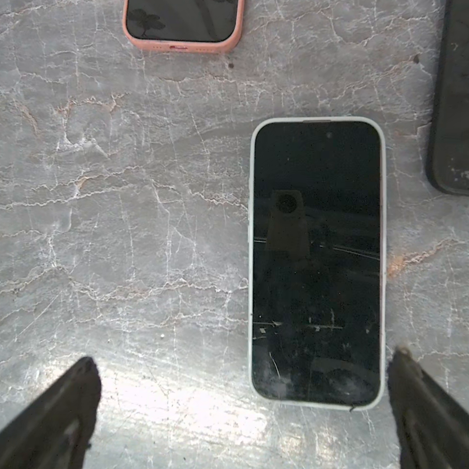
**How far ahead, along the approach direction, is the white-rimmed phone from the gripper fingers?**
8.5cm

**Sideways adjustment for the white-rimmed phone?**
4.5cm to the right

